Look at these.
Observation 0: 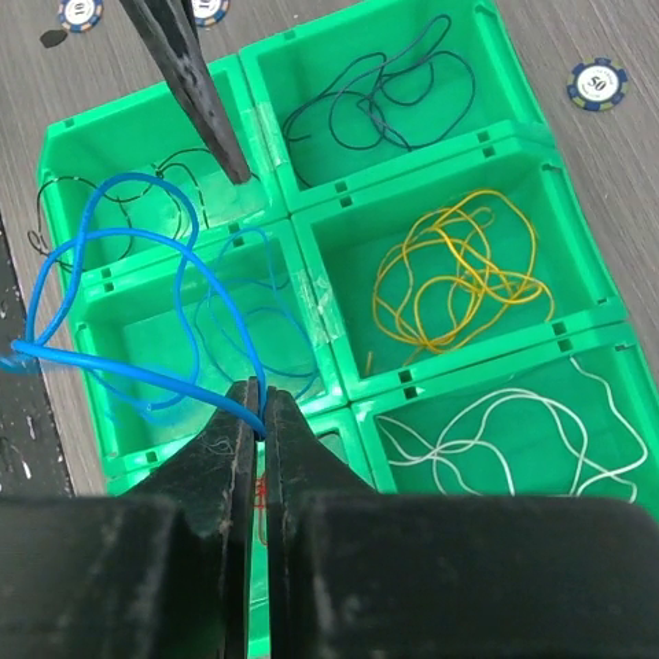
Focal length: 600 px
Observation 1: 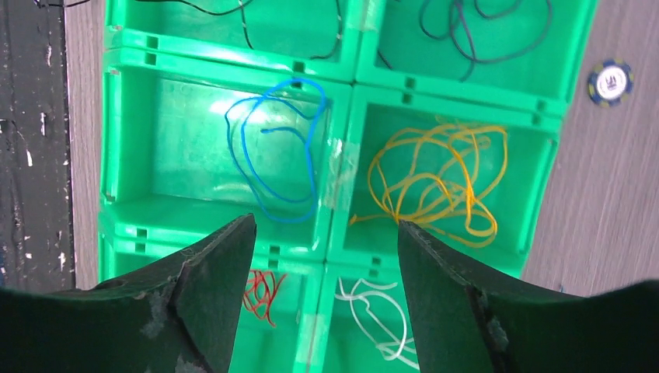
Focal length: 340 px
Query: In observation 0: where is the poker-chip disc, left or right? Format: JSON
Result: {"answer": "right"}
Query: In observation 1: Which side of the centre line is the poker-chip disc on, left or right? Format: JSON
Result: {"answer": "right"}
